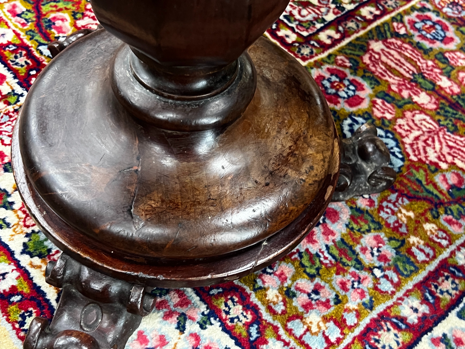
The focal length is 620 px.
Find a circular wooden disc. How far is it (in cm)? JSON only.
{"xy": [172, 172], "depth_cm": 72.7}
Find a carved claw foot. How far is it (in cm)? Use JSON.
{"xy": [363, 165], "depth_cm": 94.6}
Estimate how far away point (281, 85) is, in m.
0.807
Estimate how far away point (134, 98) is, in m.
0.718
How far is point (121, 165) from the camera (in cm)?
72.4
